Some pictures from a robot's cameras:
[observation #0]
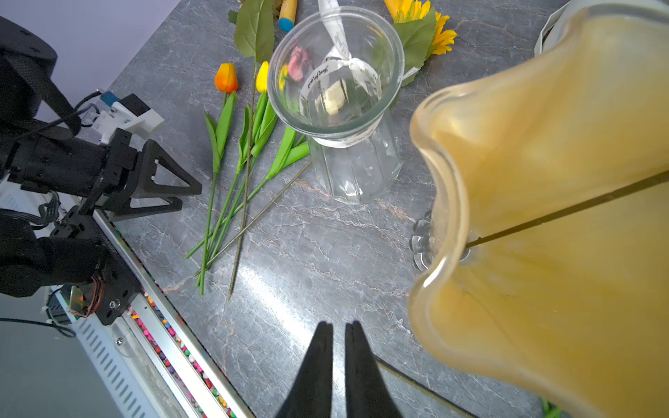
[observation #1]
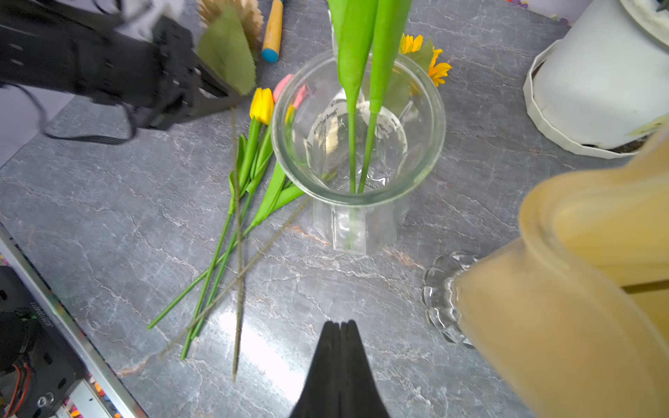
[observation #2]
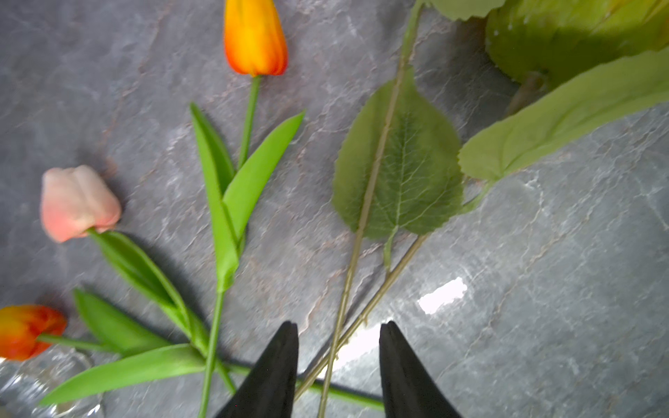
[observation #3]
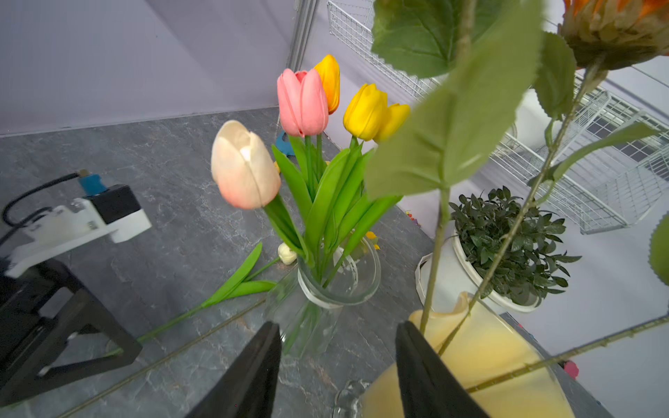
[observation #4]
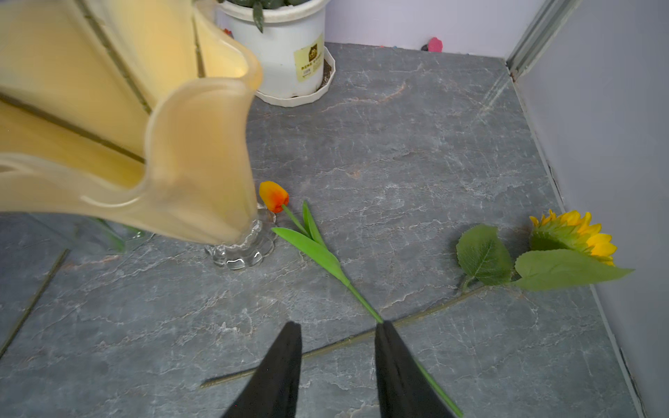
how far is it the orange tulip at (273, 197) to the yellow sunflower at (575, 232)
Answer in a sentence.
The yellow sunflower at (575, 232) lies at a distance from the orange tulip at (273, 197) of about 14.2 inches.
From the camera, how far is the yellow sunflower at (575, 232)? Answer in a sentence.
The depth of the yellow sunflower at (575, 232) is 10.6 inches.
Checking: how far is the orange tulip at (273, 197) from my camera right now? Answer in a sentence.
Along the camera's viewing axis, the orange tulip at (273, 197) is 12.0 inches out.
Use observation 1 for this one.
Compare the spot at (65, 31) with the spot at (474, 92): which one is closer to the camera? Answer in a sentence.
Of the spot at (474, 92) and the spot at (65, 31), the one nearer the lens is the spot at (65, 31).
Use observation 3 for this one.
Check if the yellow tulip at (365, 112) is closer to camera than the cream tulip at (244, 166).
No
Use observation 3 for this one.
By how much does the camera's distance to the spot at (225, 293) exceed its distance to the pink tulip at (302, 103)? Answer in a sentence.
Measured from the camera, the spot at (225, 293) sits behind the pink tulip at (302, 103) by 6.9 inches.
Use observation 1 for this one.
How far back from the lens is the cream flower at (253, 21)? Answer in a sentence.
The cream flower at (253, 21) lies at roughly 13.6 inches from the camera.
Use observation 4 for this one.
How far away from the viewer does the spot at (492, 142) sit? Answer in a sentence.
Relative to the camera, the spot at (492, 142) sits at a depth of 15.8 inches.
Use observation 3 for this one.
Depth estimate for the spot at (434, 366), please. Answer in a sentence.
The spot at (434, 366) lies at roughly 2.8 inches from the camera.
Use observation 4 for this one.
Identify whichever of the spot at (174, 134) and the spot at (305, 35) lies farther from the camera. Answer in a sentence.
Out of the spot at (174, 134) and the spot at (305, 35), the one further from the camera is the spot at (305, 35).
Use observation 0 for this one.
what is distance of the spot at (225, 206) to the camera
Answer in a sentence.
The camera sees the spot at (225, 206) at a depth of 13.9 inches.
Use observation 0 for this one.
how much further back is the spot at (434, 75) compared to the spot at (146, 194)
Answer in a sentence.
The difference in camera distance, the spot at (434, 75) minus the spot at (146, 194), is 3.1 inches.
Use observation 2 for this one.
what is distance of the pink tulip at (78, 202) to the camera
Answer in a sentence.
The pink tulip at (78, 202) lies at roughly 5.7 inches from the camera.
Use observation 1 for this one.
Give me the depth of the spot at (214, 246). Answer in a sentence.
From the lens, the spot at (214, 246) is about 11.9 inches away.
